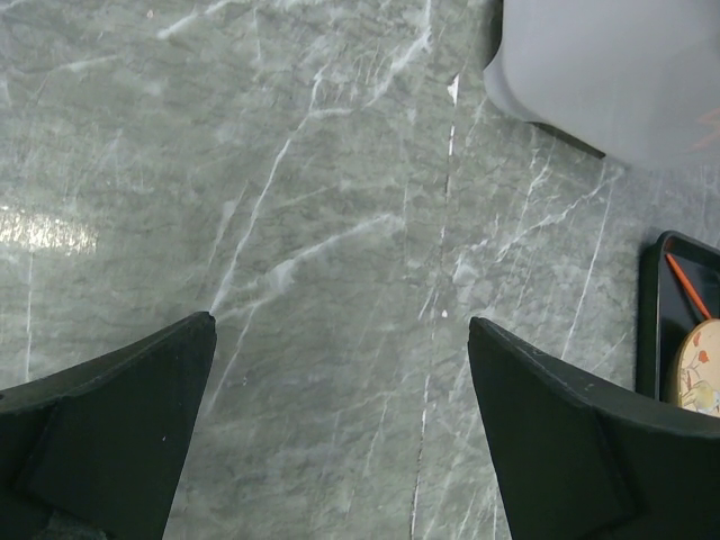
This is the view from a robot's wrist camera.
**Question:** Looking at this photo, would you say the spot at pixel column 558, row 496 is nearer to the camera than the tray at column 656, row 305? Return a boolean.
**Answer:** True

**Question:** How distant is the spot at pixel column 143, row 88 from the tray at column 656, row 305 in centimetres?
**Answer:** Approximately 46.3 cm

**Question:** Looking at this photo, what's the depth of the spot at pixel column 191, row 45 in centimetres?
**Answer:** Approximately 21.9 cm

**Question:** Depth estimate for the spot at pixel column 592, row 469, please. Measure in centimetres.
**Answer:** Approximately 7.0 cm

